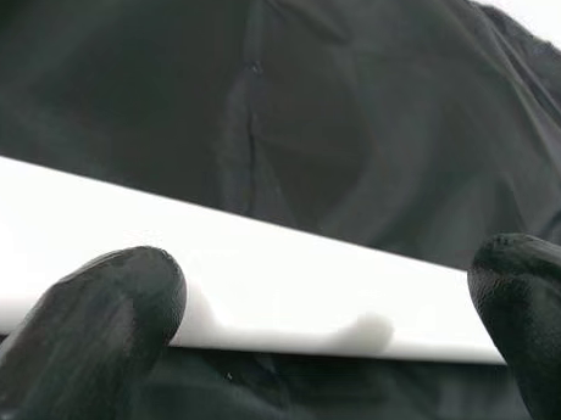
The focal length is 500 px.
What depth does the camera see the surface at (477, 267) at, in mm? 97 millimeters.
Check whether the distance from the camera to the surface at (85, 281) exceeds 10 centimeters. Nope
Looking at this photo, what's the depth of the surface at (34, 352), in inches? 2.4 inches or so.
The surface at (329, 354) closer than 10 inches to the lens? Yep
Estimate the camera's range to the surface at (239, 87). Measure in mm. About 192 millimeters from the camera.
